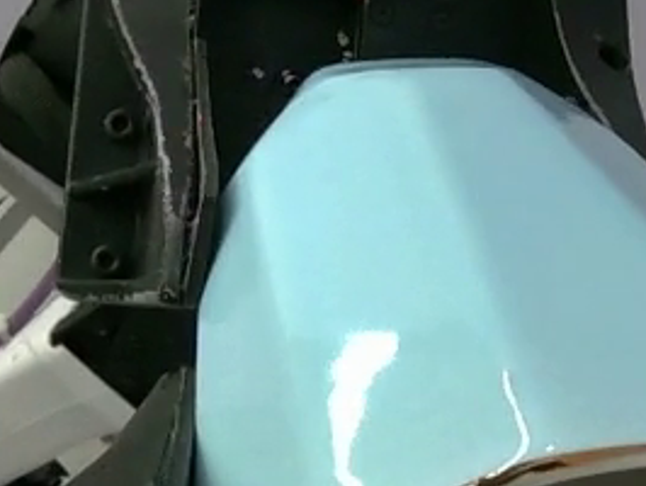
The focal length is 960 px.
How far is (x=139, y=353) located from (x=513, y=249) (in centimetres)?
26.2

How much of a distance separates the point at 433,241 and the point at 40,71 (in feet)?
0.704

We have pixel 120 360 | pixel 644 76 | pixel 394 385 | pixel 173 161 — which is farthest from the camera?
pixel 644 76

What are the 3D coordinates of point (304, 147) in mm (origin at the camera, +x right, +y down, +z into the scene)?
(-3, -14, 141)

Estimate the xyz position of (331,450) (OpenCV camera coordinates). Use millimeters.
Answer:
(1, 20, 93)

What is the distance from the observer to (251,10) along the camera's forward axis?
0.236m

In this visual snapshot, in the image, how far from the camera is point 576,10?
0.221 m

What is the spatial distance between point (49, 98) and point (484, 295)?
226mm

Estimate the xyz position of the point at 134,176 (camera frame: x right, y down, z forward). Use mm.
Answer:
(-35, -12, 176)

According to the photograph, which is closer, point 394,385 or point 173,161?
point 394,385

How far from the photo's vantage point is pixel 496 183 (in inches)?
4.77

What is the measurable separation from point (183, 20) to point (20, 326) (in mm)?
262

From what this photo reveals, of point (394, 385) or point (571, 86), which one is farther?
point (571, 86)

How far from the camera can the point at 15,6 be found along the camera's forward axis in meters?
0.661

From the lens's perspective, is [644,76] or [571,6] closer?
[571,6]

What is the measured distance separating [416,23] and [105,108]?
8.3cm

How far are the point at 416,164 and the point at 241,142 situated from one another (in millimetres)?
101

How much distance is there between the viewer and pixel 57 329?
369 mm

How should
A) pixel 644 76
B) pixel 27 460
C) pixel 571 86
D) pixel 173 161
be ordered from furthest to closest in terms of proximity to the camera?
pixel 644 76 → pixel 27 460 → pixel 571 86 → pixel 173 161

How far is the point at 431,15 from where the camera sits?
231 mm

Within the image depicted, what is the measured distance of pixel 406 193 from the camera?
12.2 cm

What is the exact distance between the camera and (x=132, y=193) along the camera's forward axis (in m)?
0.175

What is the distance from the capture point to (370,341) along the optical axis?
0.337ft
